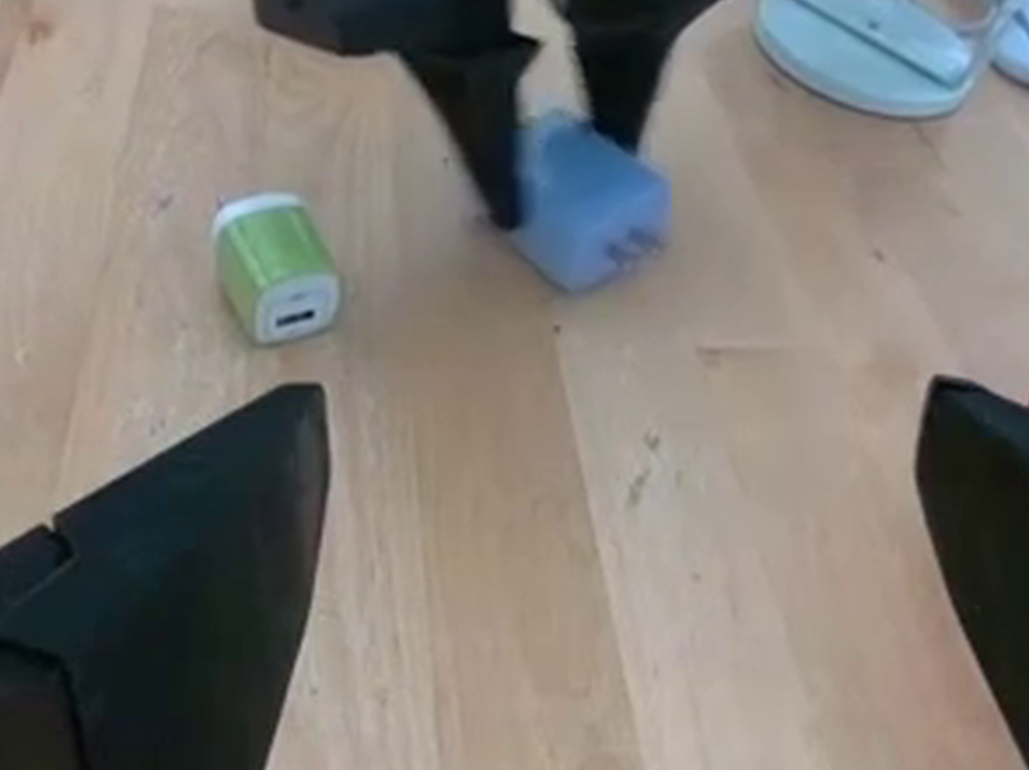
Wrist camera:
Is the blue block at (593, 229) small enough across to fit a 0.07 m opening?
Answer: yes
What is the depth value of the blue block at (593, 229) in m? Reply in plain English.
Answer: The camera is separated from the blue block at (593, 229) by 0.355 m.
